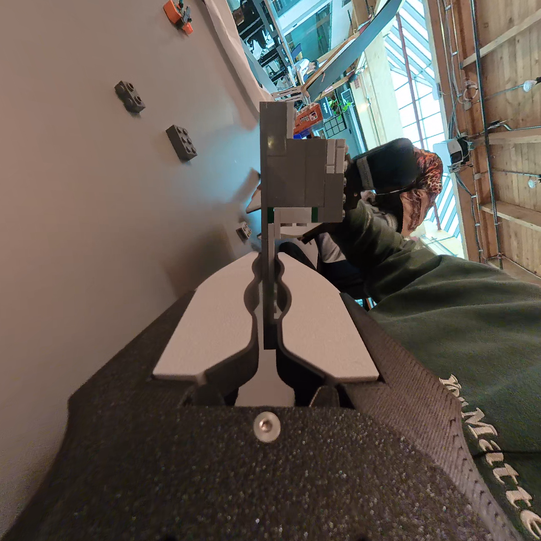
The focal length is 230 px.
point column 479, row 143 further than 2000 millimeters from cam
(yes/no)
yes
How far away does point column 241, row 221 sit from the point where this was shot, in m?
It's roughly 0.273 meters from the lens.
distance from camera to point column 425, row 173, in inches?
Estimated at 44.9 inches.
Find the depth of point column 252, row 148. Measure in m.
Roughly 0.408 meters.
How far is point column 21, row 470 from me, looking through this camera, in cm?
About 7.2 centimeters.
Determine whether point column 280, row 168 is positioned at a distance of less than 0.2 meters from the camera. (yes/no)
yes
